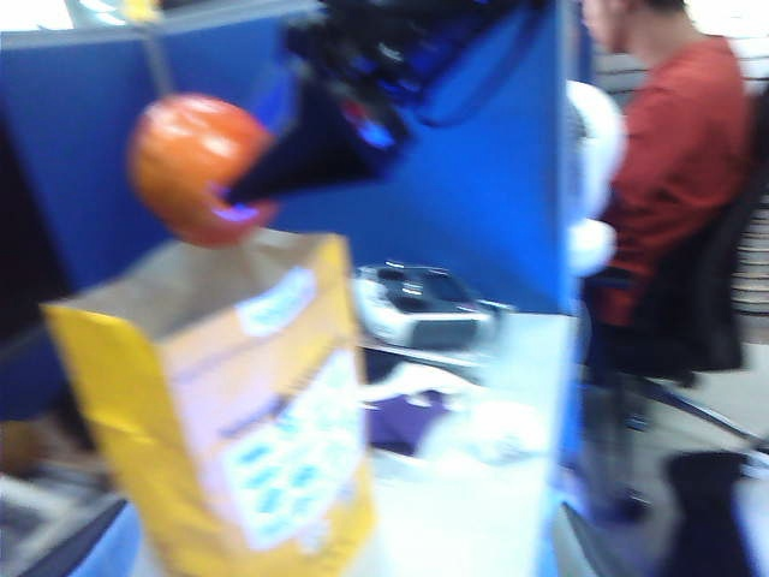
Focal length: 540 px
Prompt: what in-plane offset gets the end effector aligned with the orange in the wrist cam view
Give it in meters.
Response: 0.091 m to the left / 0.004 m up

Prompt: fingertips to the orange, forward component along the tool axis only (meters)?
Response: 0.200 m

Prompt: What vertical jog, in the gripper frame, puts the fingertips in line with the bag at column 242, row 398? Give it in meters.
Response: 0.121 m down

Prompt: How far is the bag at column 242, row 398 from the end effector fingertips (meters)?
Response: 0.224 m

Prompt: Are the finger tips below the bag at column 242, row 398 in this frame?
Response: yes

